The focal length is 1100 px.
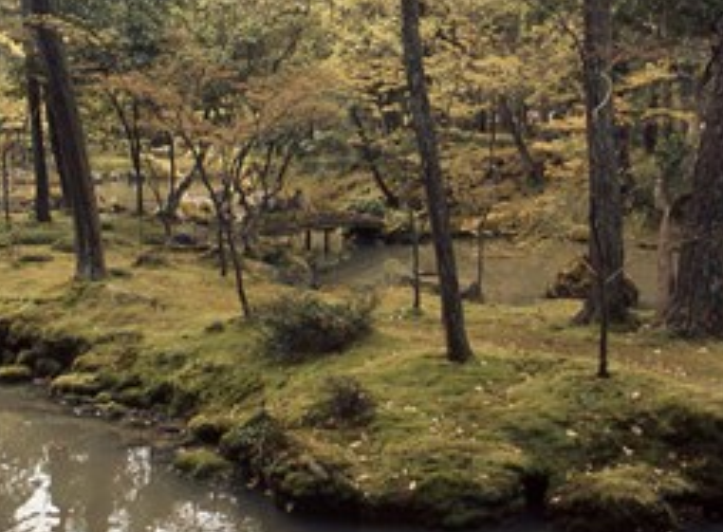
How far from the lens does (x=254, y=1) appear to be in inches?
673

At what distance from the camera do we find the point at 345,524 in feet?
28.8

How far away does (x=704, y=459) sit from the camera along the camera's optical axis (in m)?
9.02

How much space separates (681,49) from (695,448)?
786 cm

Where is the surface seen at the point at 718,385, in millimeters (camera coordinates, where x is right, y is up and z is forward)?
(3330, -1112, 10006)

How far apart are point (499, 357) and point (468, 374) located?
53cm

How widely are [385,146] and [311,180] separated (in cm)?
748

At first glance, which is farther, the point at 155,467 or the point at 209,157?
the point at 209,157

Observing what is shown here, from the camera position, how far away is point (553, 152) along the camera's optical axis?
55.0 feet

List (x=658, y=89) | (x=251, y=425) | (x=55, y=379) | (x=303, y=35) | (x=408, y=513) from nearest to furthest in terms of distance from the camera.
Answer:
(x=408, y=513) < (x=251, y=425) < (x=55, y=379) < (x=303, y=35) < (x=658, y=89)

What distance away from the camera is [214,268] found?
1831cm

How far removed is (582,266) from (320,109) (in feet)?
20.4

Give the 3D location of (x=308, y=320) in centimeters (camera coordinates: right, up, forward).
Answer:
(-56, -59, 1181)

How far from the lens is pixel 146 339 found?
44.4ft

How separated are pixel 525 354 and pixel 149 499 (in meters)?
3.97

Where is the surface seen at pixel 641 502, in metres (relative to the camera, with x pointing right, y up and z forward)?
(2.20, -1.85, 8.36)

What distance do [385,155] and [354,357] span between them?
23.5ft

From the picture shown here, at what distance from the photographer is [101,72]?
1734 cm

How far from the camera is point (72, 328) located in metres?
14.4

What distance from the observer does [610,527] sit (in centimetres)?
831

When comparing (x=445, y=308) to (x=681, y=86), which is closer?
(x=445, y=308)

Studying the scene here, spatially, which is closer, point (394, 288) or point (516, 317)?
point (516, 317)

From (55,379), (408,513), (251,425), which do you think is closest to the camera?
(408,513)
